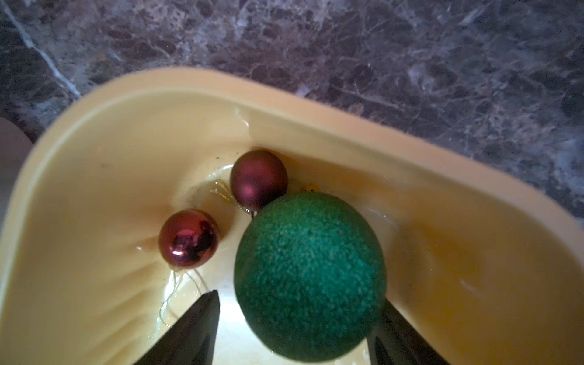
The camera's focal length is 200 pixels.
1. Gripper needs to face the green ball at (311, 271). What's the shift across and up/down in cm? Return JSON. Use signs: + is left and down.
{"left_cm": -0.7, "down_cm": -3.5}
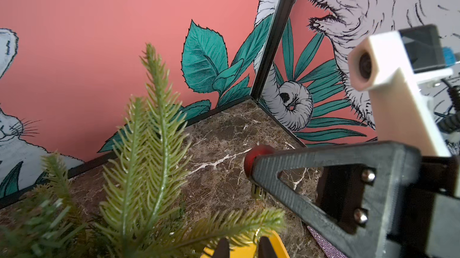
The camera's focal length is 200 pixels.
2. Gripper needs to face the dark red ball at (254, 156). What's the shift across and up/down in cm? Return JSON. Positive means left and down.
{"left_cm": -0.7, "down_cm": -1.9}
